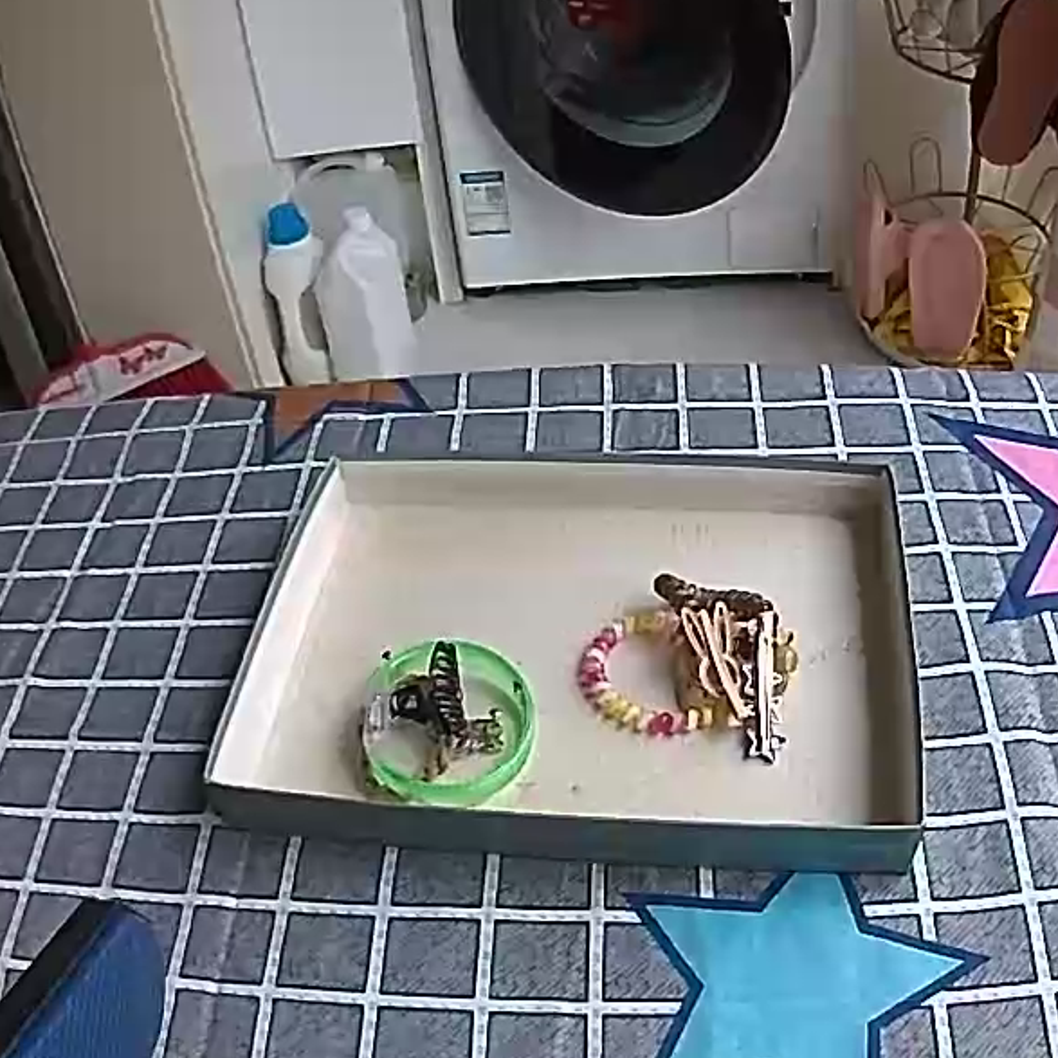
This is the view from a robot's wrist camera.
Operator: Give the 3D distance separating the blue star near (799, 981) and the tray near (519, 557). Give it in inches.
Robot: Roughly 10.0 in
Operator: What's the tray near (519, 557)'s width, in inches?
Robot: Roughly 11.9 in
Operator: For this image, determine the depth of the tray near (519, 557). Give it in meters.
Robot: Roughly 0.549 m
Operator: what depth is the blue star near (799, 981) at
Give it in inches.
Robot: Roughly 15.5 in
